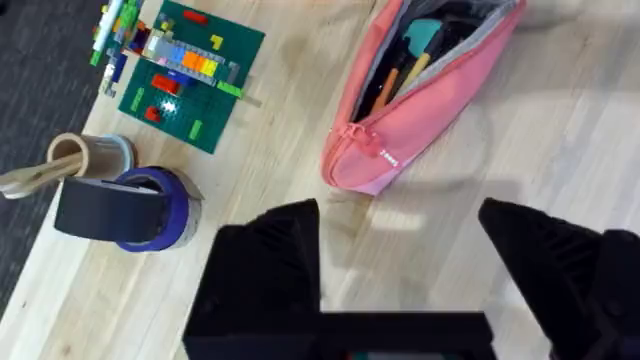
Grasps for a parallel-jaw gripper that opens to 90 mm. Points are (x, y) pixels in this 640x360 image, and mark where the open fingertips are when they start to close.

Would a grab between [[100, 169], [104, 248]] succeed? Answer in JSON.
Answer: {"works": true}

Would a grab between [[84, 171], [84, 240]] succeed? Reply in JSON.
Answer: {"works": true}

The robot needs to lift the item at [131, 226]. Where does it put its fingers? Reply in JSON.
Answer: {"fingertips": [[103, 244], [107, 175]]}

